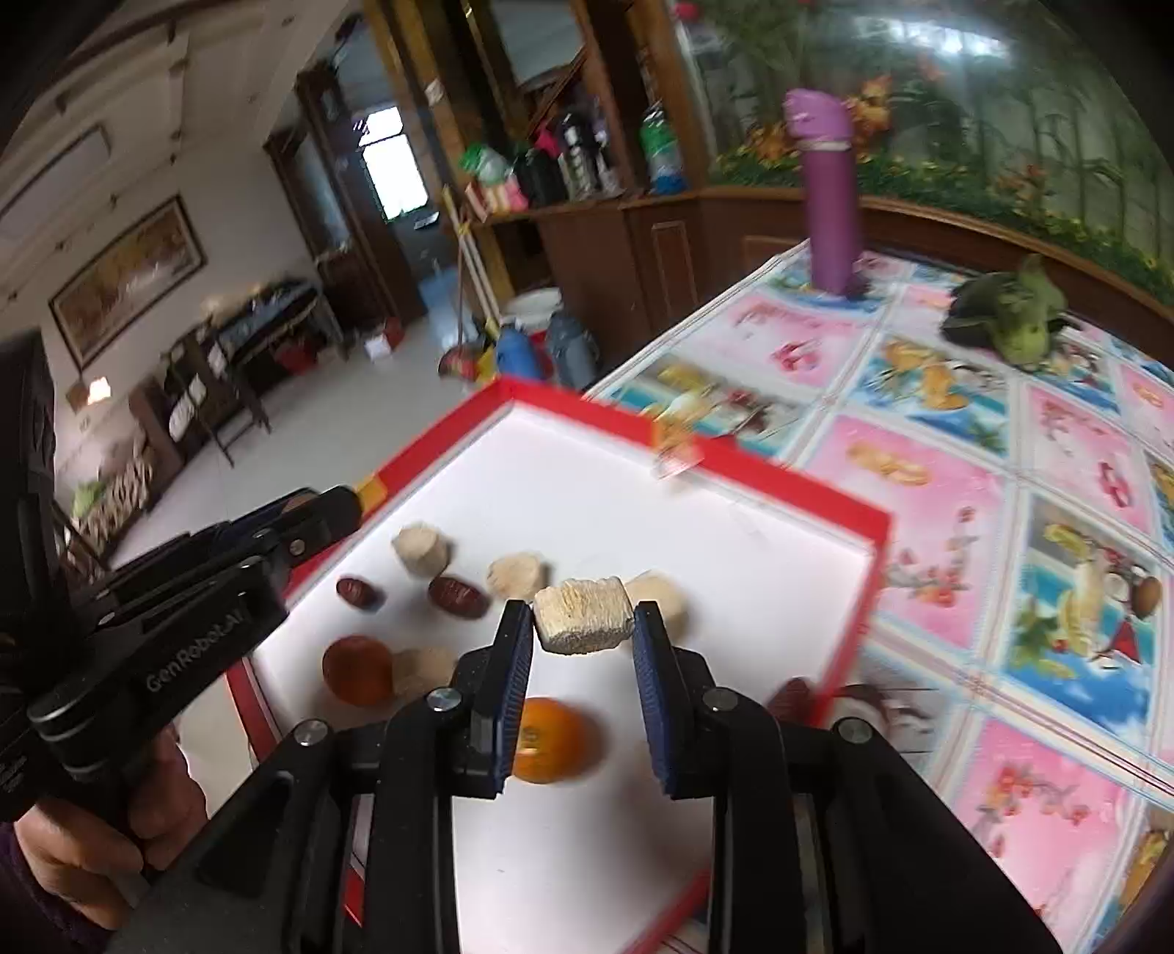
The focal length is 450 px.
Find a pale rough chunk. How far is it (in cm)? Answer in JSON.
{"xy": [584, 621], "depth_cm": 11.3}
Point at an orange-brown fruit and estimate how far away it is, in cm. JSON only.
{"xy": [358, 670], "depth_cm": 16.4}
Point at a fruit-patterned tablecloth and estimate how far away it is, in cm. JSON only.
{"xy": [954, 478], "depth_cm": 19.7}
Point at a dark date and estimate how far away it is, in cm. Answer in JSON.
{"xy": [793, 698], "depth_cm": 13.6}
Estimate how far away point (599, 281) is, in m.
1.467
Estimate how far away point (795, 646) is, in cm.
16.3
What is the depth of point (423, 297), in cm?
357.9
